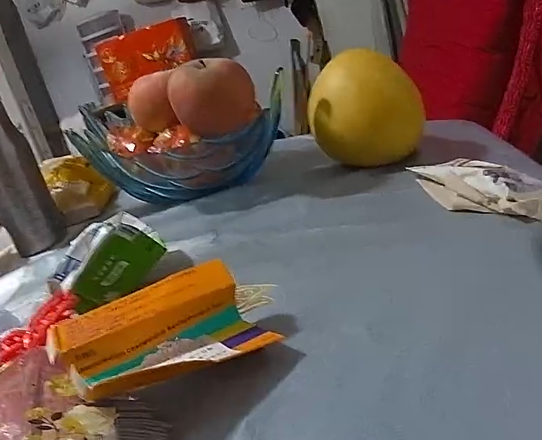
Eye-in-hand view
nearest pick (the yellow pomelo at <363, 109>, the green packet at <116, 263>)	the green packet
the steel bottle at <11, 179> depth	44 cm
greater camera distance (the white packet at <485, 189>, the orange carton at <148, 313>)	the white packet
